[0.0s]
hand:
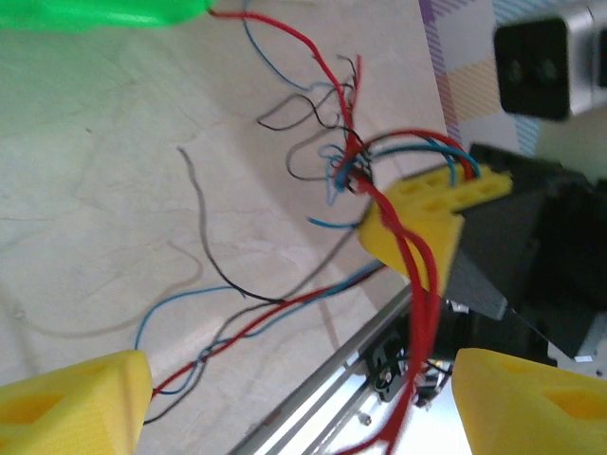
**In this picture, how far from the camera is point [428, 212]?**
I'd estimate 14.6cm.

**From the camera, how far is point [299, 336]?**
Depth: 34.5cm.

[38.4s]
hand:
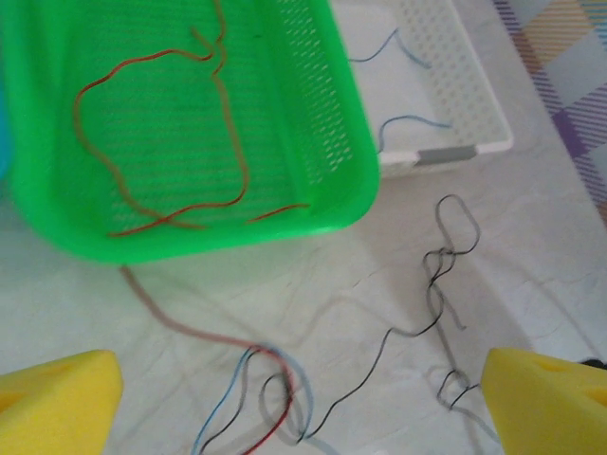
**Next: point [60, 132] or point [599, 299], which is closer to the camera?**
point [60, 132]

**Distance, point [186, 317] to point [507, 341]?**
My estimate is 36.1cm.

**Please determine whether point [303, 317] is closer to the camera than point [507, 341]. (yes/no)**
Yes

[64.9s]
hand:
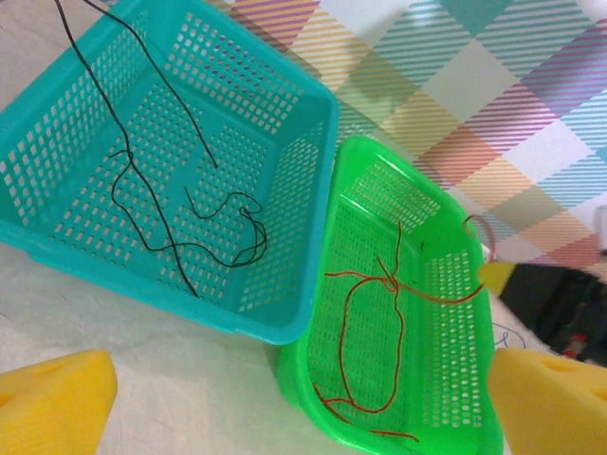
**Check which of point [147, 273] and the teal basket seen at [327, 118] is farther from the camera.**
The teal basket seen at [327, 118], by depth.

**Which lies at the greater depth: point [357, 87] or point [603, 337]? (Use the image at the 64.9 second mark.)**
Point [357, 87], I'd say.

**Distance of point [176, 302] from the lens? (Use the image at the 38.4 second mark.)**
Its depth is about 32.1cm.

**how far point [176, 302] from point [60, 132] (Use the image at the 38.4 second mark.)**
16.4cm

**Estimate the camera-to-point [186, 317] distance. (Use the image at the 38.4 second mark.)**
Approximately 32.0cm.

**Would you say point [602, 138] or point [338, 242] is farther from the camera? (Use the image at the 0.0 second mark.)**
Point [338, 242] lies farther out.

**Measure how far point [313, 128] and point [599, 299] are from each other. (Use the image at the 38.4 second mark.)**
About 46.4cm apart.

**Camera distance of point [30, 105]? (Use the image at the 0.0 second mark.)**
The camera is 21.2cm from point [30, 105].

